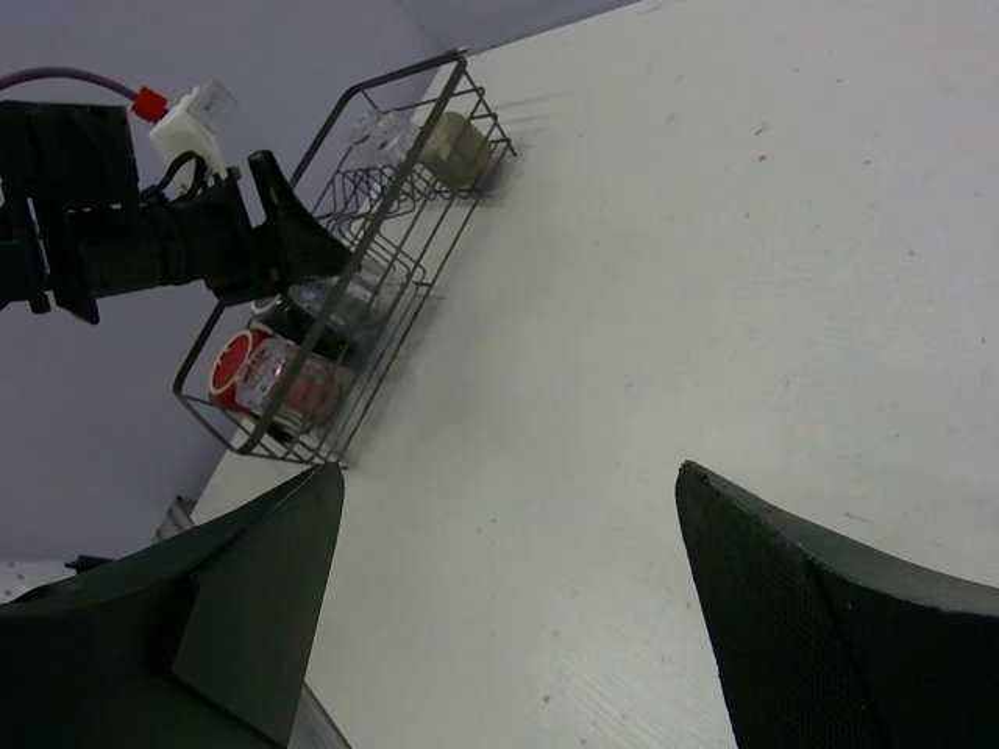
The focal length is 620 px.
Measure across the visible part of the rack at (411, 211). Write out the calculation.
Actual size ≈ 38.8 cm
Edges: (241, 453), (461, 54)
Size in pixels = √((461 - 241)² + (453 - 54)²) = 456 px
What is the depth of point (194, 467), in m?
0.808
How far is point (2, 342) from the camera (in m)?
0.652
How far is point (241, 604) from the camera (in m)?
0.096
